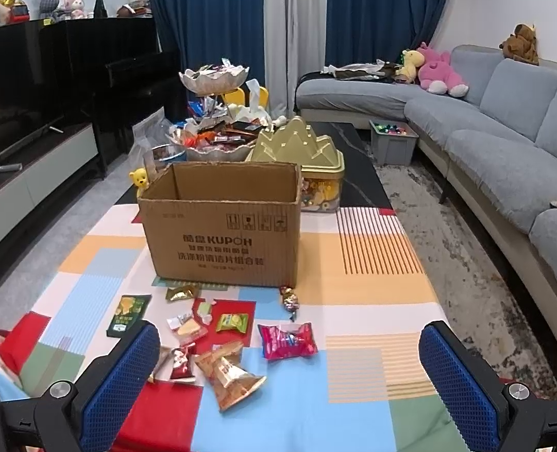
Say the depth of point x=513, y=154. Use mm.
965 millimetres

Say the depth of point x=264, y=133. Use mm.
639 millimetres

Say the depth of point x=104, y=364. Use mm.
79 millimetres

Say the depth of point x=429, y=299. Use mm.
449 millimetres

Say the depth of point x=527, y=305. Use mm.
860 millimetres

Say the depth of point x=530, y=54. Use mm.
1351 millimetres

